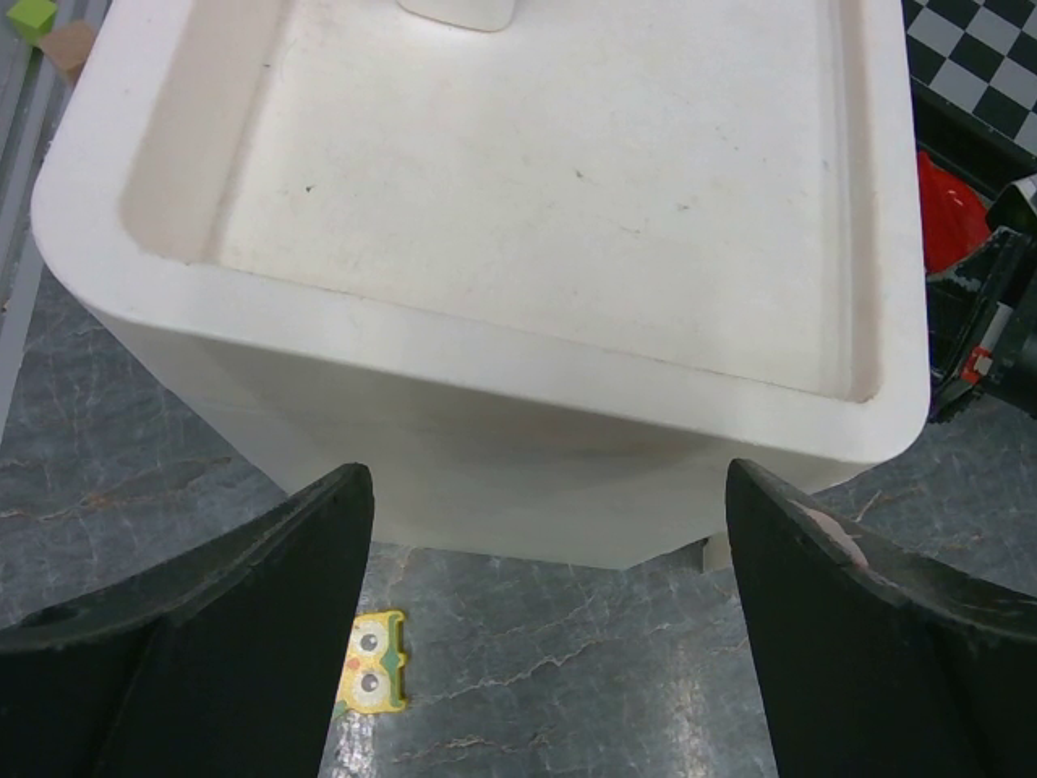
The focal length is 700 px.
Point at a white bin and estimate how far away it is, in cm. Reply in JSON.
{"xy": [507, 263], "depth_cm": 17.7}
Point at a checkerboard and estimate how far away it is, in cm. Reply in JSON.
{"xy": [1032, 81], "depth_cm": 51.5}
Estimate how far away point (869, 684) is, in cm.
8.2
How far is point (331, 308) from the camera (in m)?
0.135
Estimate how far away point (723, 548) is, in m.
0.401
